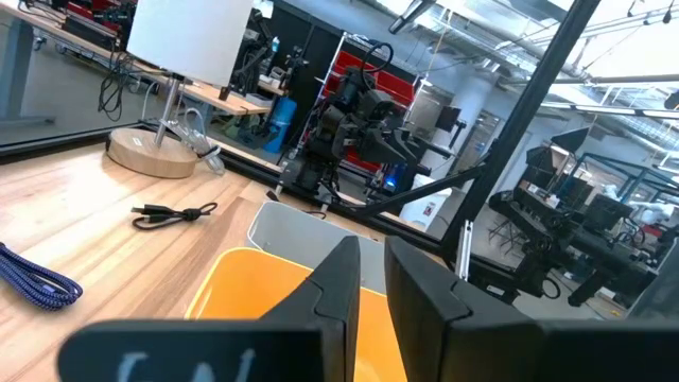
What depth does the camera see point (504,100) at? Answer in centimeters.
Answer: ~472.5 centimeters
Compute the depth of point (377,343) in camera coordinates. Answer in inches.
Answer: ~13.8 inches
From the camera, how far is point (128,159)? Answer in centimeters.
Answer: ~53.9 centimeters
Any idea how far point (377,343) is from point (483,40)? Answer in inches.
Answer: ~201.8 inches
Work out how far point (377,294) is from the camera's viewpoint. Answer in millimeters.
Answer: ~348 millimeters
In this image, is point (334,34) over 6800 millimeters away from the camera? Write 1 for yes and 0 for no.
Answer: 0
